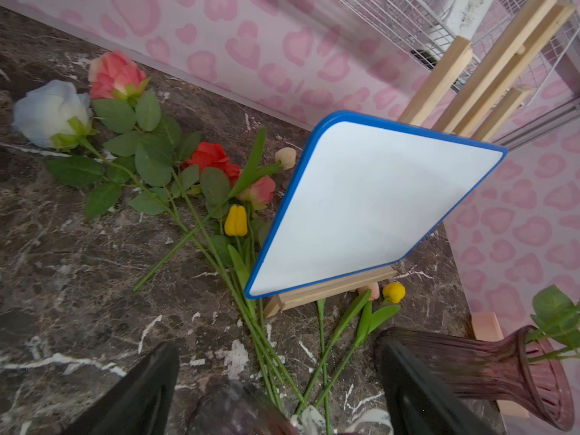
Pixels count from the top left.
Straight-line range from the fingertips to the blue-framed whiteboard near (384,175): 177 mm.
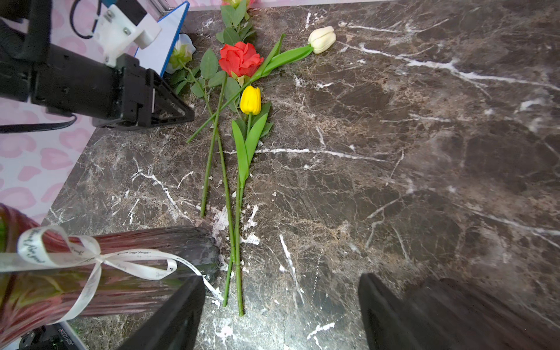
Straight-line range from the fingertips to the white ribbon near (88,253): 164 mm.
